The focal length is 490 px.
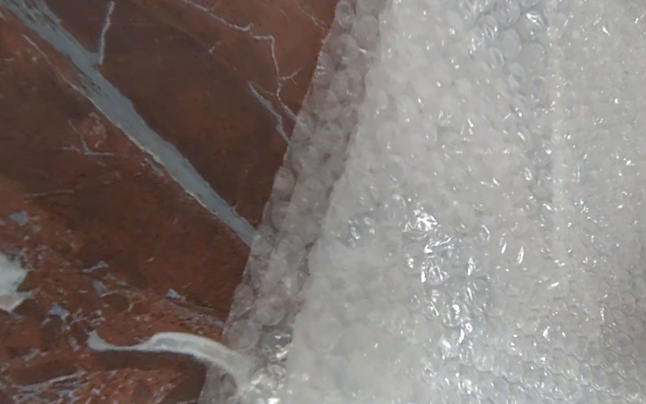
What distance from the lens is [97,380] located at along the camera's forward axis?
5.45 inches

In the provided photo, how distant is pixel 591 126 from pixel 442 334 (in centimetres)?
12.3

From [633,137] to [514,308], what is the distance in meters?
0.113

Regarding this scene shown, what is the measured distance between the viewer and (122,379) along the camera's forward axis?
0.141m

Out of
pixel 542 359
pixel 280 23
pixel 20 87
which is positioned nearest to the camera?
pixel 20 87

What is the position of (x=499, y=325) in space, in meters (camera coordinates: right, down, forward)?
(0.073, 0.047, 0.189)

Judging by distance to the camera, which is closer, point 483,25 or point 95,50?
point 95,50

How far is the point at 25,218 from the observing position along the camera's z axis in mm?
137

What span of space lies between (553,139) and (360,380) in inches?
5.11

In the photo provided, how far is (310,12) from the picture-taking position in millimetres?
173

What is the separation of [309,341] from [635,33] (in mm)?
216

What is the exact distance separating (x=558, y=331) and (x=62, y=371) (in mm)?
186

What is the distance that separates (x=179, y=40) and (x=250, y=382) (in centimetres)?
9.8

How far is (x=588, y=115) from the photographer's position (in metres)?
0.222

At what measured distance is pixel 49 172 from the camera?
140 millimetres

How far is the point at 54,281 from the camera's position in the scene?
0.451ft

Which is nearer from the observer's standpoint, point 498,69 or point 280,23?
point 280,23

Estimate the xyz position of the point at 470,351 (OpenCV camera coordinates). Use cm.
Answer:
(5.8, 5.5, 18.2)

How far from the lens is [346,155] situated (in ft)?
0.566

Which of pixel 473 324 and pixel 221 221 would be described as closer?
pixel 221 221

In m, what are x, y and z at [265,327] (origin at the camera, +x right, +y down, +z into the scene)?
(-0.017, 0.038, 0.156)

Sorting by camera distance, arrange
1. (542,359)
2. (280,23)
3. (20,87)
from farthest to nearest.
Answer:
(542,359)
(280,23)
(20,87)

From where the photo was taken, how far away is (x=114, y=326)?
0.464 ft
